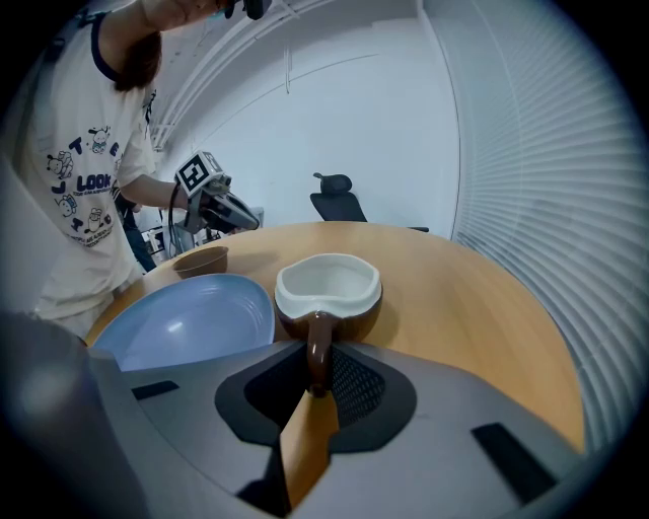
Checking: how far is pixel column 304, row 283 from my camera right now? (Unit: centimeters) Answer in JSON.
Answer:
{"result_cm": 15.7}
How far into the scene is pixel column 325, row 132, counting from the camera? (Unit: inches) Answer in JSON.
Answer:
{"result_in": 39.6}
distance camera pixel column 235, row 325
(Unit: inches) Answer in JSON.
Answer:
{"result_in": 6.4}
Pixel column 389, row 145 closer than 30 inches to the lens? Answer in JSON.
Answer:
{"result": false}
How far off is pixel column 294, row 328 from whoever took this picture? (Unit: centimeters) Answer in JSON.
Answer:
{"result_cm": 11.4}
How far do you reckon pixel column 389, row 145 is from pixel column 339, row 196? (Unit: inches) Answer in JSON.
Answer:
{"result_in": 21.5}
